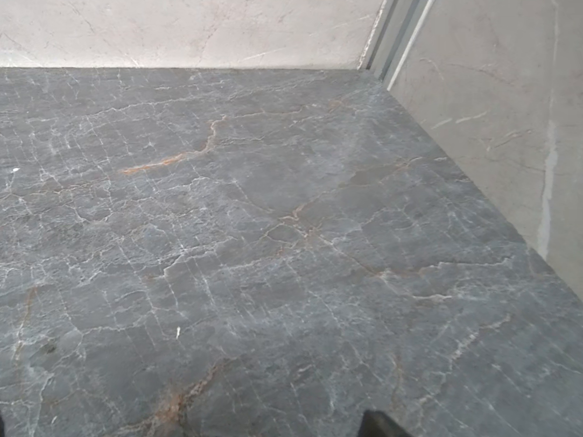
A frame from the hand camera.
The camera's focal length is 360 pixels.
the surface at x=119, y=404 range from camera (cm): 15.8
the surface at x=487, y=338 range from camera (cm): 25.3
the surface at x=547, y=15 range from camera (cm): 36.9
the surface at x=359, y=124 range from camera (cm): 38.7
